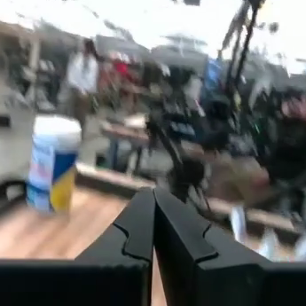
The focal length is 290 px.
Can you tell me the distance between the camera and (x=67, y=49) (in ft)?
14.716

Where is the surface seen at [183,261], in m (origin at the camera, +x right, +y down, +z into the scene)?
(0.007, 0.026, 0.068)

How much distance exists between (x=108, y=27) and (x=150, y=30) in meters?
0.631

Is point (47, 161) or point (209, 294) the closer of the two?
point (209, 294)

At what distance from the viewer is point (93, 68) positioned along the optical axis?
4.288 metres

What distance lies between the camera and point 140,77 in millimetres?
4308

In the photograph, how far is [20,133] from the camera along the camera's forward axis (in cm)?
425.8

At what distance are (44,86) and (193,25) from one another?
2.541 meters

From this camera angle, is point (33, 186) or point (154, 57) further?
point (154, 57)

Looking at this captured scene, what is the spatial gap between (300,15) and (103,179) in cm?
378.6

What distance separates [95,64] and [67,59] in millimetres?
586

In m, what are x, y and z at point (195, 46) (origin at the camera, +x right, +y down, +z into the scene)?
(0.579, -1.478, 4.062)

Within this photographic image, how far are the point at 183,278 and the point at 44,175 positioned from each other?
616 millimetres

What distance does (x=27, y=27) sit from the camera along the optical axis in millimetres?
4519

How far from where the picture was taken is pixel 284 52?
3741 millimetres

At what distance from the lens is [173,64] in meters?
4.181

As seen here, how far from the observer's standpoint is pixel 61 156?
623 mm

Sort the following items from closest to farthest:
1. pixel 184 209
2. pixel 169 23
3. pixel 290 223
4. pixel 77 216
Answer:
pixel 184 209 < pixel 77 216 < pixel 290 223 < pixel 169 23

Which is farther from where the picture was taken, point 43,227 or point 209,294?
point 43,227

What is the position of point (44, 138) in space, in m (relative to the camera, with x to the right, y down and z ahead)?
(-0.238, -0.033, 0.607)

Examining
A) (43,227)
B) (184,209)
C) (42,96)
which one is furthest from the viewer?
(42,96)

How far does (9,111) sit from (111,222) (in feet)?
15.713

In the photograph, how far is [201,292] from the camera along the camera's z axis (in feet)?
0.190
